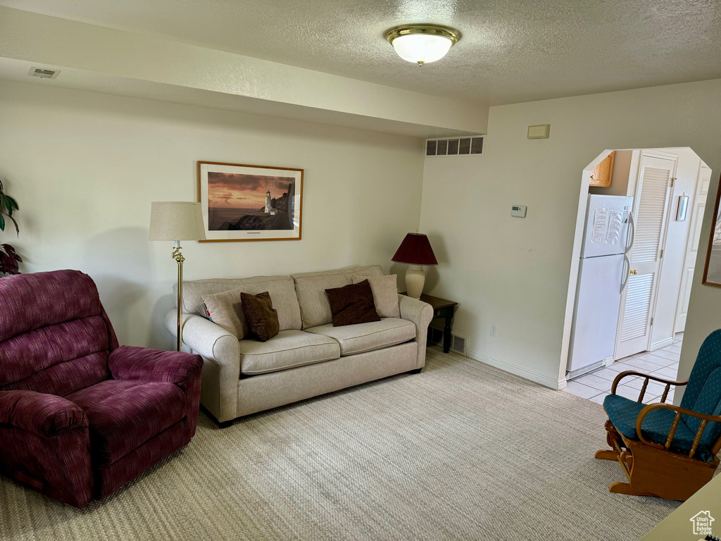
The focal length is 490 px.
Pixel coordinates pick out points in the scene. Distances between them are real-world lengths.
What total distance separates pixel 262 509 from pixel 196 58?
2642 millimetres

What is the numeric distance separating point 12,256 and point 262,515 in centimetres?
226

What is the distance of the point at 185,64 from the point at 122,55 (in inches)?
13.9

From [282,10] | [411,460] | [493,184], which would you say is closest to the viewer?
[282,10]

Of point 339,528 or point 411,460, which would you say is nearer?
point 339,528

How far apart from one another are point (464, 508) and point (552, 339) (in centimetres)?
214

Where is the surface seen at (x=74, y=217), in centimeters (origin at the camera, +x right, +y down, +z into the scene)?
(-202, -38, 344)

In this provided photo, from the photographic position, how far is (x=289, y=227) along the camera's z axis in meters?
4.50

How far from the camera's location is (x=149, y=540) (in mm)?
2219

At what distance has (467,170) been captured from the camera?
4.82 meters

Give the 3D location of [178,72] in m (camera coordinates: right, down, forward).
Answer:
(-1.11, -1.21, 2.97)

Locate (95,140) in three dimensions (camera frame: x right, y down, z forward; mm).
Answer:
(-1882, -922, 3455)

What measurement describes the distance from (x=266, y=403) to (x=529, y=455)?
180 centimetres

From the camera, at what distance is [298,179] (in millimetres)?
4480

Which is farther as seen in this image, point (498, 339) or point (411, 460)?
point (498, 339)

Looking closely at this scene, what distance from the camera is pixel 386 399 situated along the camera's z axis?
3869 mm

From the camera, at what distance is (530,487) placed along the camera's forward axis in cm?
277

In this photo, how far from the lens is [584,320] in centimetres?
441

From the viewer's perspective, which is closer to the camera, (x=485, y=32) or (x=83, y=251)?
(x=485, y=32)

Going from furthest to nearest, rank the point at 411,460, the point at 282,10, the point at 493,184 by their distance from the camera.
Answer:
the point at 493,184 → the point at 411,460 → the point at 282,10

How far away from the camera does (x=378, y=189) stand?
5.05 m

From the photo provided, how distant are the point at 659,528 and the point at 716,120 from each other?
2.98 m

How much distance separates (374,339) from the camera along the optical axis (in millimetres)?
4039
